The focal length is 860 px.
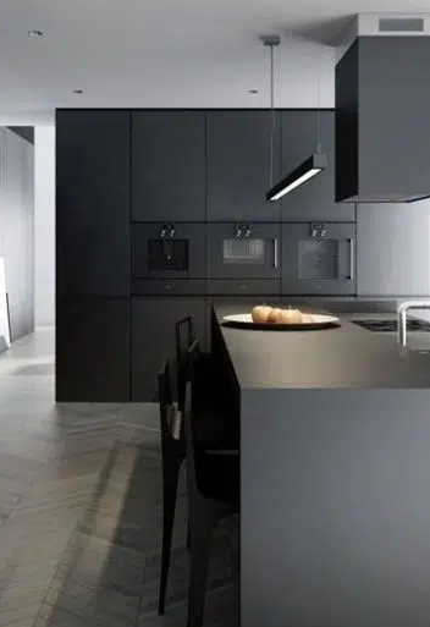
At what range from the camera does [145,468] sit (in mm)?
5015

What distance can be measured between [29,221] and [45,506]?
27.7ft

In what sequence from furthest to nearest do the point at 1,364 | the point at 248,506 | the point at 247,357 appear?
the point at 1,364, the point at 247,357, the point at 248,506

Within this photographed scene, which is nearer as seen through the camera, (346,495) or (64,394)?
(346,495)

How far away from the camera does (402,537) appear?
7.25 feet

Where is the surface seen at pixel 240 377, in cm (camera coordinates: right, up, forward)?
(7, -17, 235)

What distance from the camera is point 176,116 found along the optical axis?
7.19 m

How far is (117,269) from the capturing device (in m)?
7.24

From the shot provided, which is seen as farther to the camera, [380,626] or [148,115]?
[148,115]

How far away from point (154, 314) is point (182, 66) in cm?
230

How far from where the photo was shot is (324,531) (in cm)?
220

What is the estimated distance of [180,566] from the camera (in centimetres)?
348

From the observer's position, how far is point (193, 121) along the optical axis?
720 cm

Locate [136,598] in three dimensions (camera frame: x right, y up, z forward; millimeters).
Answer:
(-287, -1034, 3162)

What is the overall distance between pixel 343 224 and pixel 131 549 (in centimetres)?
430

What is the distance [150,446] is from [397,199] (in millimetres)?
2214

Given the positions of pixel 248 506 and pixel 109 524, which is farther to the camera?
pixel 109 524

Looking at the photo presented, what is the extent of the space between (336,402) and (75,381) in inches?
207

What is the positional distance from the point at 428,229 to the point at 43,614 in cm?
526

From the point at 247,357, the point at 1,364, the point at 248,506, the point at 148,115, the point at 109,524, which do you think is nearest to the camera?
the point at 248,506

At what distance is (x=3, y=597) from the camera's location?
10.4 ft

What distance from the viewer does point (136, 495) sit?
4.45 m

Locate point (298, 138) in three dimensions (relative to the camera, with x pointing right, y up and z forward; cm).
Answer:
(71, 148, 725)
